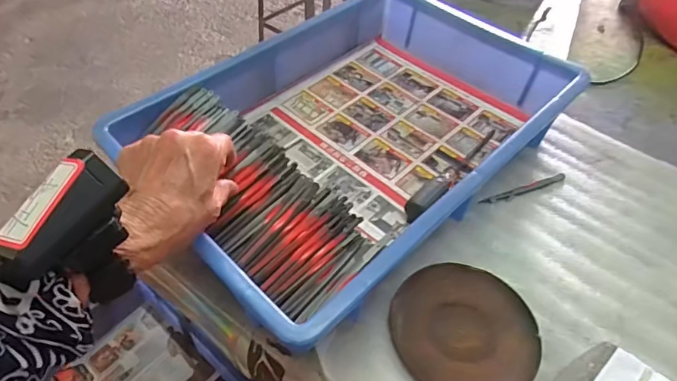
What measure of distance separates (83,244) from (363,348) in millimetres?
222

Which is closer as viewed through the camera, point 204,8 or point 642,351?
point 642,351

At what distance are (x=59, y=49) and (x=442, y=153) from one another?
151.8 cm

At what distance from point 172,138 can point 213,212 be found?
2.36 inches

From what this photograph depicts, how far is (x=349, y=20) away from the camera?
59.2 cm

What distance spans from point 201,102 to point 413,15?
31.4cm

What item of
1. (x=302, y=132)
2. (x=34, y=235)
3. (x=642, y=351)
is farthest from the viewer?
(x=302, y=132)

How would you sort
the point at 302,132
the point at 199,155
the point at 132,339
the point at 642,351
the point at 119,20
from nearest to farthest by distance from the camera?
the point at 199,155 → the point at 642,351 → the point at 302,132 → the point at 132,339 → the point at 119,20

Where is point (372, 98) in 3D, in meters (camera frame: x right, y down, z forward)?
(0.042, -0.114, 0.571)

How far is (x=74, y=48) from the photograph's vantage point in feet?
4.967

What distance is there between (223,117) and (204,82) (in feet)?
0.159

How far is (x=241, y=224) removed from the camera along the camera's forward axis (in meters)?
0.390

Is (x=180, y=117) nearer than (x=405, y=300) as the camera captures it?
No

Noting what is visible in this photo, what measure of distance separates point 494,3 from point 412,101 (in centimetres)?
29.9

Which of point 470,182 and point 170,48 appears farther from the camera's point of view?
point 170,48

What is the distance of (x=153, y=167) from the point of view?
300 mm

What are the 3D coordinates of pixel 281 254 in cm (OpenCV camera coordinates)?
(-4.7, 5.2, 37.1)

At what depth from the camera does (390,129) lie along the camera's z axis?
538 mm

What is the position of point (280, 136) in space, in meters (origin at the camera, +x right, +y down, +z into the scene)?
(-0.067, -0.061, 0.520)

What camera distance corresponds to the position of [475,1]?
2.457ft

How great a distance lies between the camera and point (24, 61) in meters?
1.426

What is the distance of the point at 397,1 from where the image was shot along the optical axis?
2.008 ft

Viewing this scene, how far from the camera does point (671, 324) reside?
0.409 m
